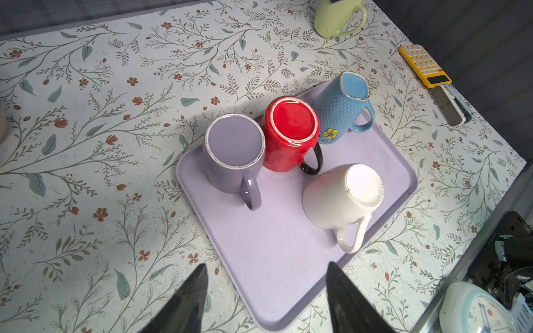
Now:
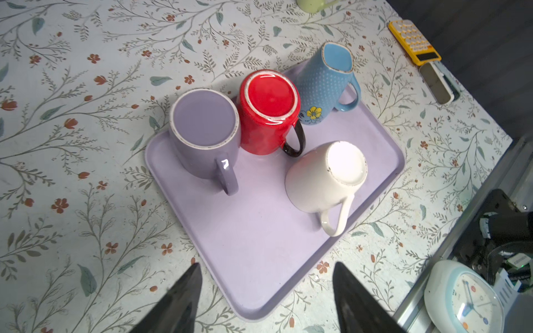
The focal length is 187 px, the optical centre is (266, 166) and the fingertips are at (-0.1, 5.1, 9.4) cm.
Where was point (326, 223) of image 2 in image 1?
[341, 240]
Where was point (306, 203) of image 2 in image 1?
[323, 220]
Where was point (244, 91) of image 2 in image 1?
[270, 116]
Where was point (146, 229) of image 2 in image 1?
[175, 239]
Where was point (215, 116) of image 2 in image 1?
[243, 139]
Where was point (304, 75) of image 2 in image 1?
[322, 100]
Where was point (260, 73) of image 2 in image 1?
[284, 99]
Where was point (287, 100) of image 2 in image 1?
[308, 124]
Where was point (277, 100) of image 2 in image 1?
[298, 125]
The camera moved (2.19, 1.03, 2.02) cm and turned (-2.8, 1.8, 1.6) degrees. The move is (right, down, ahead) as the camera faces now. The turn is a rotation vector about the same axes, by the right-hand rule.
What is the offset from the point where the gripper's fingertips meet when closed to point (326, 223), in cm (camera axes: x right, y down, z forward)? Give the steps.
Same point in image 1: (341, 240)
Lens distortion: small
Without the rotation = (341, 240) rotated by (2.8, -1.8, -1.6) degrees = (335, 227)
Shift in x = 335 - 326 = 9 px, too small to triangulate
Depth by eye: about 27.5 cm
Right of the camera: about 8.7 cm
Down from the camera: about 7.8 cm
From the fingertips = (right, down, depth) - fingertips = (8.7, 7.8, 27.5) - (-0.1, 5.1, 9.4) = (8.8, 2.7, 18.1) cm
If I closed now, would that point be between the fingertips? no
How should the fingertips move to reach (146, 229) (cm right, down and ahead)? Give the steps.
Same point in image 1: (175, 239)
Lens distortion: small
Without the rotation = (175, 239) rotated by (2.8, -1.8, -1.6) degrees = (171, 232)
Shift in x = 171 - 146 = 25 px
Pixels from centre = 171 - 266 = -95 px
Depth = (focal length * move right - pixels from centre * move ahead) / shift = (187 * 2.19 - (-95) * 2.02) / 25 = (409.53 - (-191.9)) / 25 = 601.43 / 25 = 24.1 cm
Right of the camera: about -15.5 cm
Down from the camera: about 7.6 cm
From the fingertips = (right, down, depth) - fingertips = (-15.5, 7.6, 24.1) - (-0.1, 5.1, 9.4) = (-15.4, 2.5, 14.7) cm
If I closed now, would that point be between the fingertips? no
